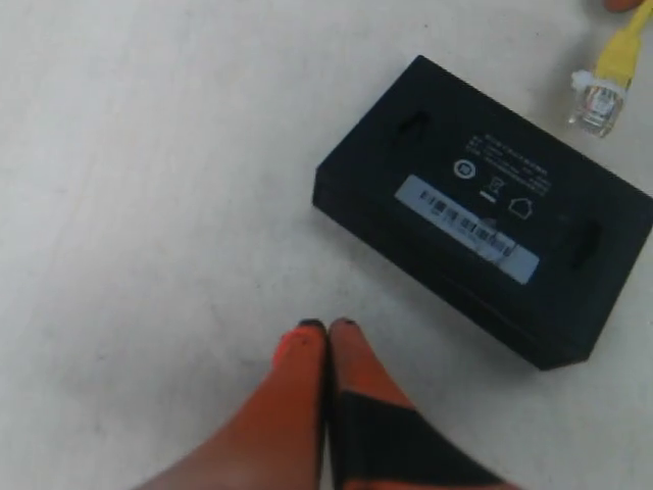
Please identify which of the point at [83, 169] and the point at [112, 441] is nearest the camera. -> The point at [112, 441]
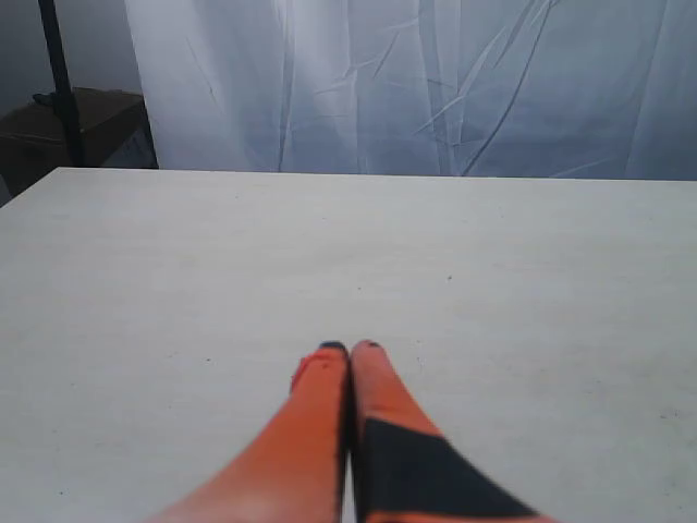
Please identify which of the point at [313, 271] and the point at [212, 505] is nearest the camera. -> The point at [212, 505]
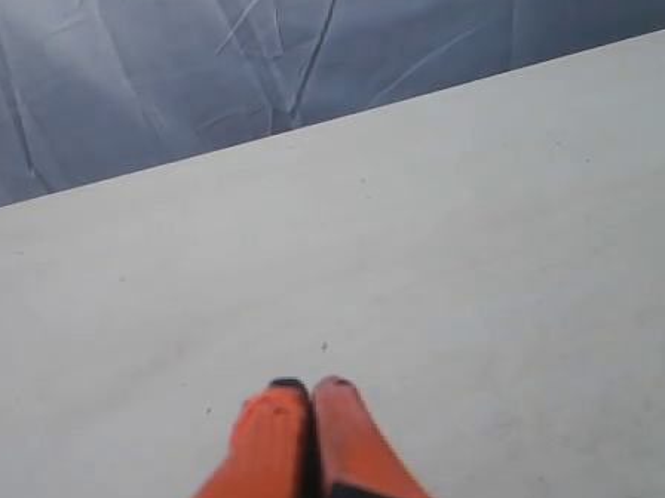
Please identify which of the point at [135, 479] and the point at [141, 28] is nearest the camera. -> The point at [135, 479]
